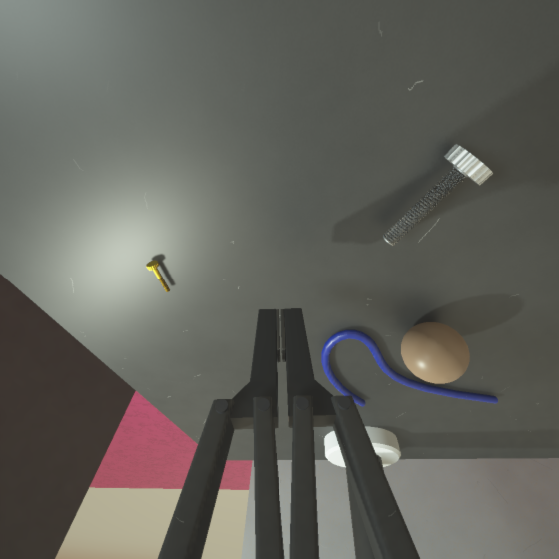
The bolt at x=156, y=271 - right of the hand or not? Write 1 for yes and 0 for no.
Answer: 0
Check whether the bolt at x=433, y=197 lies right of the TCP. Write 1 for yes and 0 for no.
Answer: 1
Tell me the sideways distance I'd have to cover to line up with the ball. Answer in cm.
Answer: right: 9.5 cm
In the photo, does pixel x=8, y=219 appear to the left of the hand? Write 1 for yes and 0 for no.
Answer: 1
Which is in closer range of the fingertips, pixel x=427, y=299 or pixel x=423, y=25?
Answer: pixel x=427, y=299
